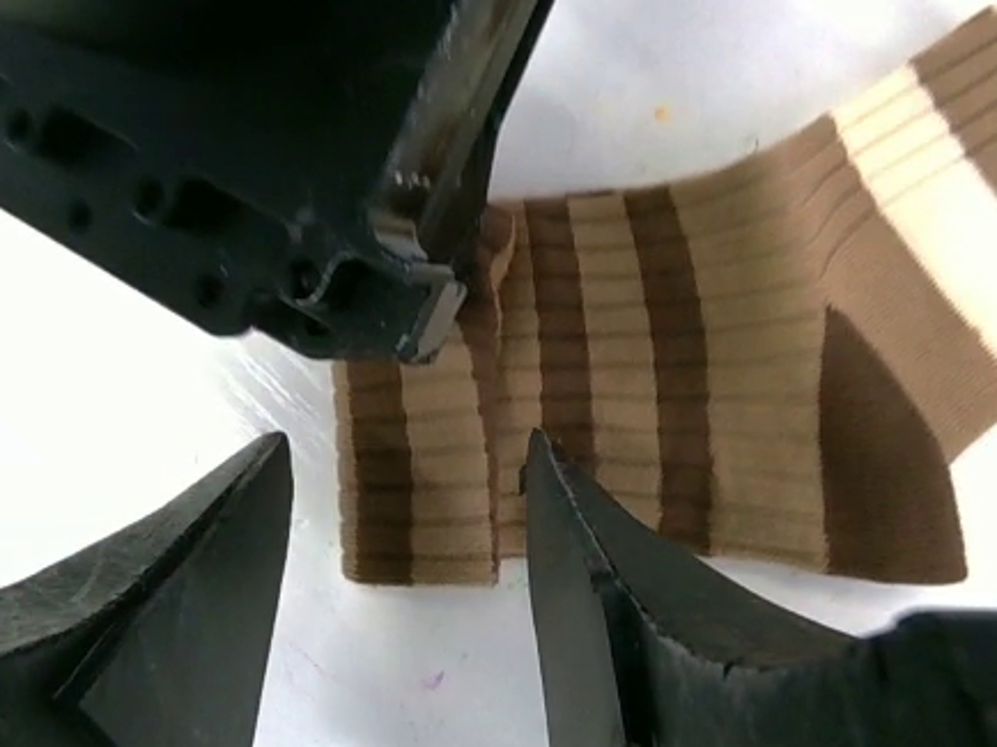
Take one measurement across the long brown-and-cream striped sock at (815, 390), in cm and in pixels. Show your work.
Actual span ≈ 8.9 cm
Edge pixels: (717, 171), (900, 579)
Span in pixels = √((900 - 717)² + (579 - 171)²) = 447 px
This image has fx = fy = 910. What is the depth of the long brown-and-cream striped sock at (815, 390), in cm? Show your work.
Distance = focal length · actual span / span in pixels = 910 · 8.9 / 447 = 18.1 cm
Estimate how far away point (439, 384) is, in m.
0.179
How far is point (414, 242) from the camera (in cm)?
9.1
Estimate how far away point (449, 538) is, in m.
0.178
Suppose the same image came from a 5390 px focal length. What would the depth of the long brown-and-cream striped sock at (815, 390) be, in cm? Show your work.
Distance = focal length · actual span / span in pixels = 5390 · 8.9 / 447 = 107.3 cm
